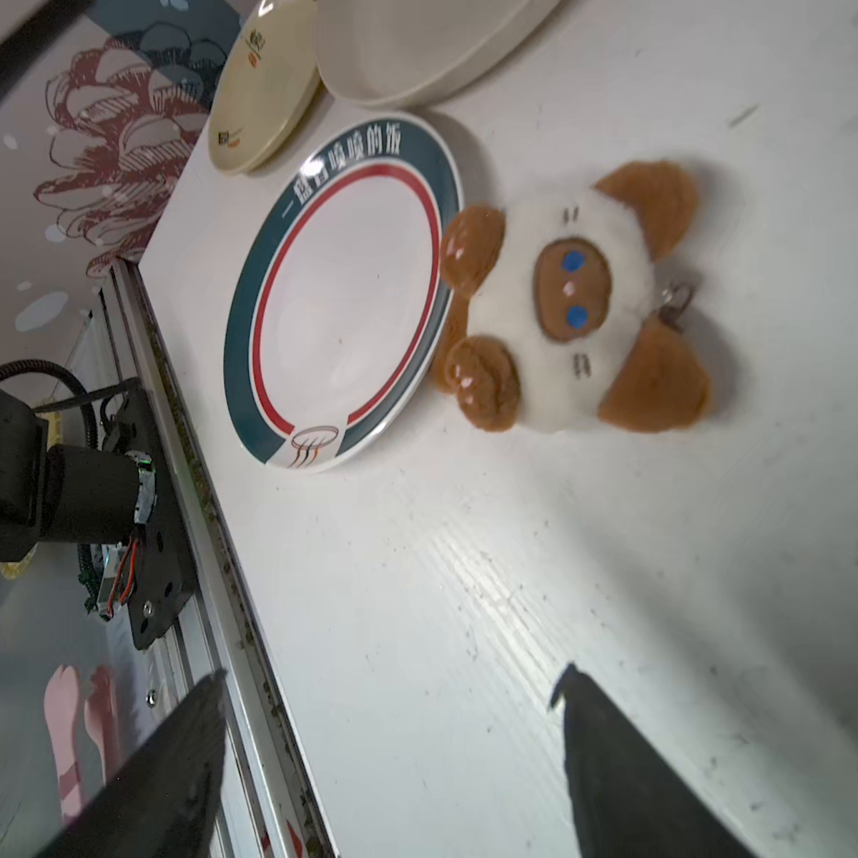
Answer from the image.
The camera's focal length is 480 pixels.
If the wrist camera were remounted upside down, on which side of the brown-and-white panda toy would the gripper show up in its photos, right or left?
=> Right.
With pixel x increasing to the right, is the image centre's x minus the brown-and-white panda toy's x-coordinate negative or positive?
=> Negative.
